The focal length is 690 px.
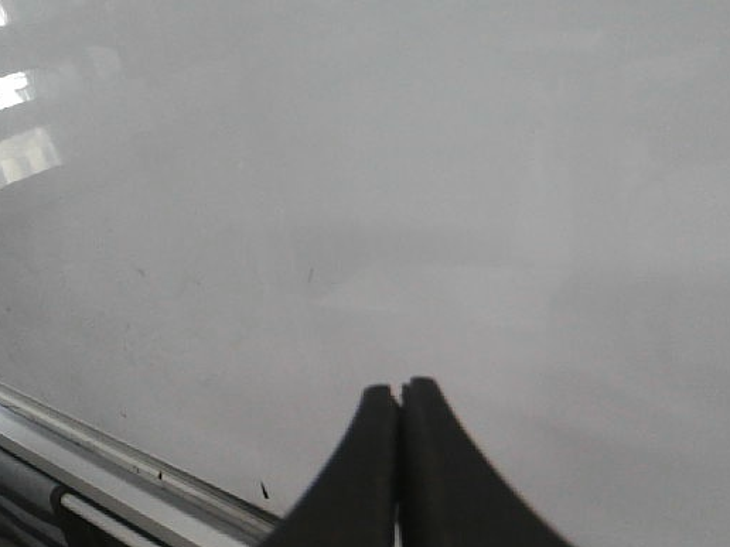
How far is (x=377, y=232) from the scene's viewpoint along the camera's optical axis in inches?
8.56

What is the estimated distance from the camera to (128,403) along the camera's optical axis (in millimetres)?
394

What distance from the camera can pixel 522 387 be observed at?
0.693 ft

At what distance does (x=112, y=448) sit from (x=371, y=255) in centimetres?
28.6

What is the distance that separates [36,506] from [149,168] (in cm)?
43.2

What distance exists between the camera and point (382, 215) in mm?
212

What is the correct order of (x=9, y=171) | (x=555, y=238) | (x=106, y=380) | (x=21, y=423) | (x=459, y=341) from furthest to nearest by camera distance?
(x=21, y=423)
(x=106, y=380)
(x=9, y=171)
(x=459, y=341)
(x=555, y=238)

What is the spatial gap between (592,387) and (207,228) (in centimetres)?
15.5

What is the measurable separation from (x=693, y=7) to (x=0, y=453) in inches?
25.31

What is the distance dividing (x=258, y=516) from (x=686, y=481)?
0.754 ft

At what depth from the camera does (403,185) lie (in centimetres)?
20.2

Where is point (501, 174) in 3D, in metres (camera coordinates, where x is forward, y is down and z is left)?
(0.180, -0.026, -0.036)

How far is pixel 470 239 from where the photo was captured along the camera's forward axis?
0.196m

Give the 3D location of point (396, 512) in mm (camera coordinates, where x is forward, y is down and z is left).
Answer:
(87, 29, -4)

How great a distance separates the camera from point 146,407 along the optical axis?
381 millimetres

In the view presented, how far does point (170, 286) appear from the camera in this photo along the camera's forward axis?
0.308 meters

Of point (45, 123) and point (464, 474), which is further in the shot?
point (45, 123)

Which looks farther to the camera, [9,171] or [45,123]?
[9,171]

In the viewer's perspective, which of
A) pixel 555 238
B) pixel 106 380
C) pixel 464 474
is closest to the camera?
pixel 464 474

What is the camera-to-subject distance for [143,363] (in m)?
0.359

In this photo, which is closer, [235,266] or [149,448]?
[235,266]

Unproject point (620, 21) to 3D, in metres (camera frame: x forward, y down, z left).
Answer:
(0.145, -0.054, -0.055)

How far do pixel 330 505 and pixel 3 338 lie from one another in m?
0.449
